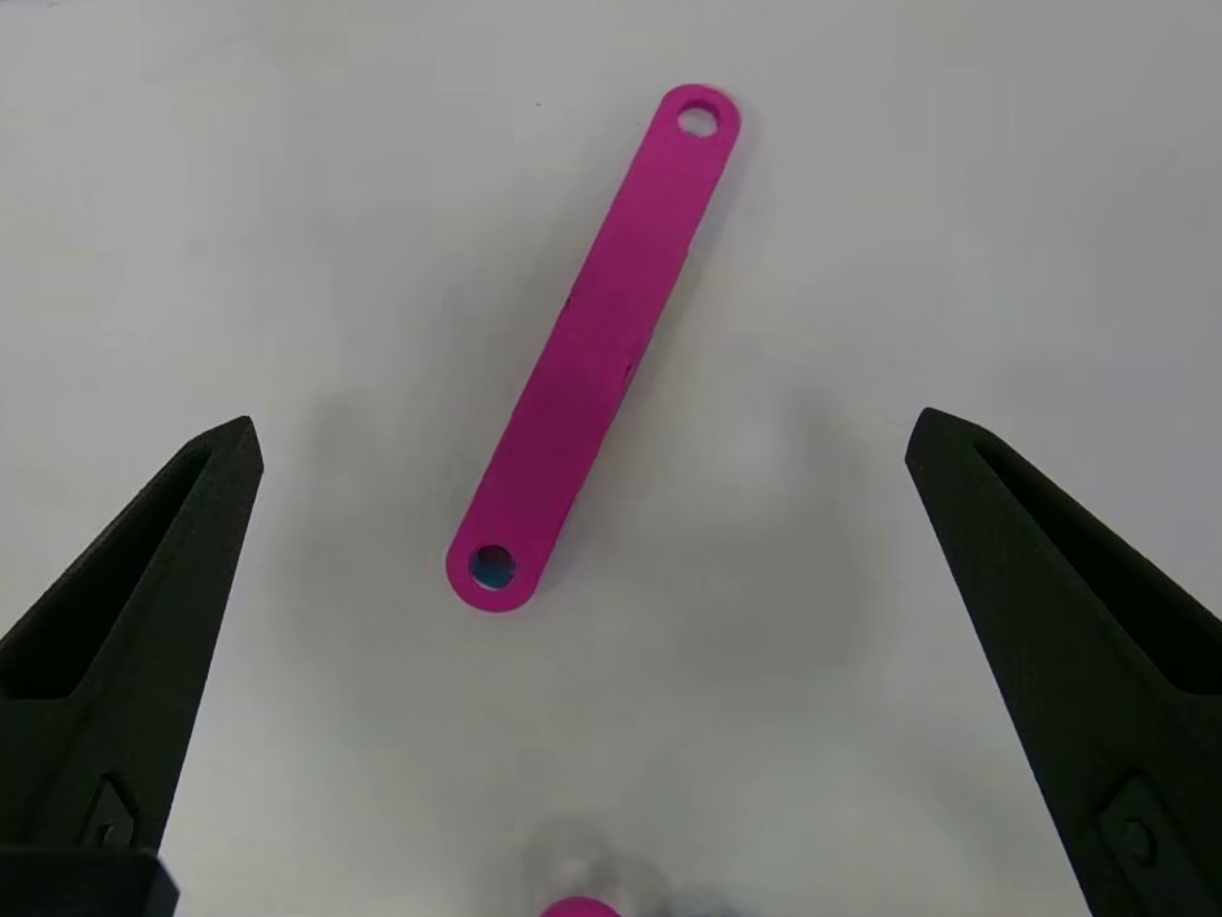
Prompt: Can you tell whether the magenta strip is broader than 0.9 cm?
Response: yep

Prompt: Length of the magenta strip (longest side)? Answer in centimetres. Digits only.
Response: 12.9

Prompt: Work out how far the magenta strip is from the camera's viewpoint. Answer in centimetres. Digits only.
Response: 18.0

